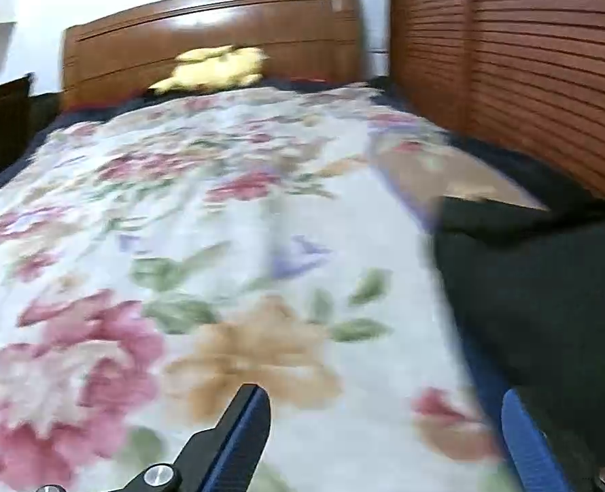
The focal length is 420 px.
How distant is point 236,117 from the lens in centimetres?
133.2

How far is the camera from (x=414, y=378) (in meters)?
0.334

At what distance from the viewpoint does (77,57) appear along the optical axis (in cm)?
165.4

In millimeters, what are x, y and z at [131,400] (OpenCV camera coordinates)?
(-165, 137, 350)

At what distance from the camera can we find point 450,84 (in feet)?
3.351

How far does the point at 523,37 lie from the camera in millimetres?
649

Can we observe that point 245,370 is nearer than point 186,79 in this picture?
Yes

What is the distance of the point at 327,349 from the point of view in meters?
0.390

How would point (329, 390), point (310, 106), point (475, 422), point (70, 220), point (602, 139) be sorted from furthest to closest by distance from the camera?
point (310, 106) → point (70, 220) → point (602, 139) → point (329, 390) → point (475, 422)

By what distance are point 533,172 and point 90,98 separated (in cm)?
186.8

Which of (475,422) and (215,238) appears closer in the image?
(475,422)

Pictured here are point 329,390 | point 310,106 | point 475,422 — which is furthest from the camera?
point 310,106

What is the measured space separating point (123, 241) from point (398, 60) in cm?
125.2

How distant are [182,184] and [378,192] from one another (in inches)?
16.38

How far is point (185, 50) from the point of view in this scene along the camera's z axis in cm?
168.8

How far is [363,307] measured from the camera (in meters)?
0.435

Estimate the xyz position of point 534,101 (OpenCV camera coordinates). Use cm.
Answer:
(41.1, -27.9, 65.4)

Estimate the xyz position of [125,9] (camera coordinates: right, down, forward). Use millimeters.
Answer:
(-888, -1119, 1641)

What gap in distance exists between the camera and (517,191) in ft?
1.821

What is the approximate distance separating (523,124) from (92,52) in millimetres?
1847

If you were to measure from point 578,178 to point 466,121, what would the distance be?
0.445m

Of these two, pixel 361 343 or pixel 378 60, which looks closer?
pixel 361 343

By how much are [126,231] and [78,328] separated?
0.253m
